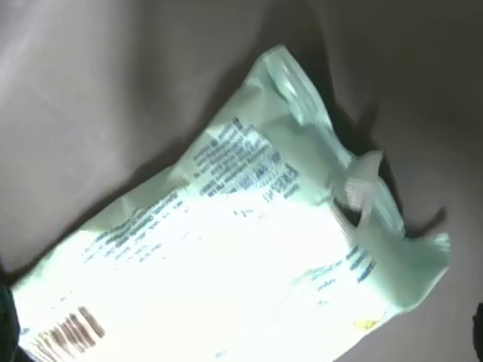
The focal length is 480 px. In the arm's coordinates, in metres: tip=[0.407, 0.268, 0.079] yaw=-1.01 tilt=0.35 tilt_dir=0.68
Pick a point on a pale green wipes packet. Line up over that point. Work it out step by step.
Pale green wipes packet: pixel (219, 284)
Going straight down, the gripper lands at: (245, 244)
Error right in the picture ≈ -0.007 m
Error up in the picture ≈ -0.013 m
Picture right, in the arm's axes = (cos(yaw), sin(yaw)) = (cos(-1.01), sin(-1.01)) = (0.532, -0.847)
Picture up, in the arm's axes = (-sin(yaw), cos(yaw)) = (0.847, 0.532)
Move = error right × picture right + error up × picture up = -0.007 × (0.532, -0.847) + (-0.013) × (0.847, 0.532) = (-0.015, -0.001) m
New position = tip + move = (0.407, 0.268) + (-0.015, -0.001) = (0.392, 0.267) m
Distance to move = √((-0.015)² + (-0.001)²) = 0.015 m
Lined up before moving (within 0.02 m)? 0.015 < 0.02, so yes
